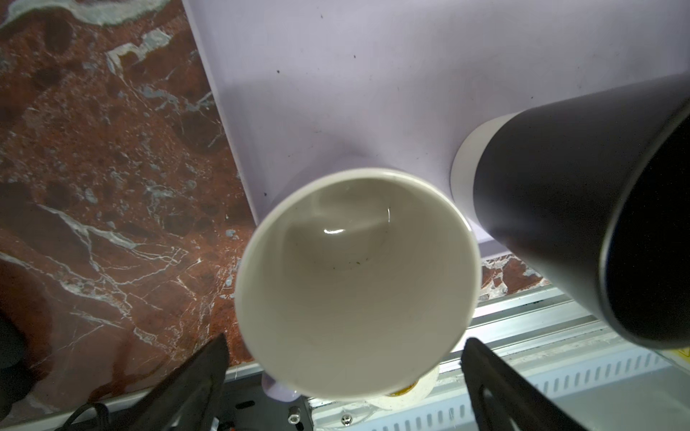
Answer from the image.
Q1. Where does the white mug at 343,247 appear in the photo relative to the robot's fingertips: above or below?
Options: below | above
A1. above

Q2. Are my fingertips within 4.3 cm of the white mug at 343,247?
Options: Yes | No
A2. No

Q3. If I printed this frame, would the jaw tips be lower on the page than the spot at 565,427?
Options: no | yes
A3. no

